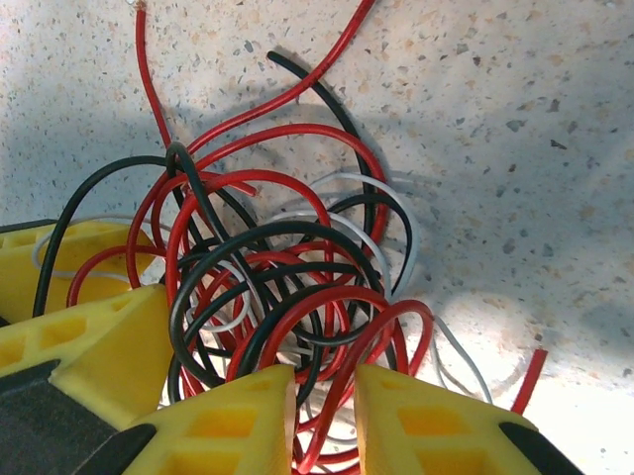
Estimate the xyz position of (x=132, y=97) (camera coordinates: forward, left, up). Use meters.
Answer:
(0.179, 0.087, 0.067)

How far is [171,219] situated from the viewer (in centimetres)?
17.8

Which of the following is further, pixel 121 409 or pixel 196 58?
pixel 196 58

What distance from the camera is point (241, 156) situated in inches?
6.04

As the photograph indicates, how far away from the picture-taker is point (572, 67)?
0.097 m

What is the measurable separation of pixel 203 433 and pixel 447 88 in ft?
0.353

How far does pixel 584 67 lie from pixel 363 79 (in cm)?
6.0

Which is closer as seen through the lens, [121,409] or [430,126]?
[121,409]

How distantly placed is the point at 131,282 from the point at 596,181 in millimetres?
155

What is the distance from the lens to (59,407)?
0.085 metres

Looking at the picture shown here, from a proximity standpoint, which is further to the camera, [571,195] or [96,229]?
[96,229]

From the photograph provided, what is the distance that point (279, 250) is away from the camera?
147 millimetres

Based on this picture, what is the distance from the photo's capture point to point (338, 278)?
0.432 feet

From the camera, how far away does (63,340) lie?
0.327 ft

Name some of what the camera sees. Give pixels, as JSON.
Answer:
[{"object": "red cable", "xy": [328, 412]}, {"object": "cables", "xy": [277, 247]}]

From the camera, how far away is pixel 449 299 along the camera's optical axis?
12.2 cm

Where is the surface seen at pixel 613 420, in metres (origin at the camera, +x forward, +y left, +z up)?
(0.105, -0.081, -0.049)

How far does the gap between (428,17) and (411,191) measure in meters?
0.051
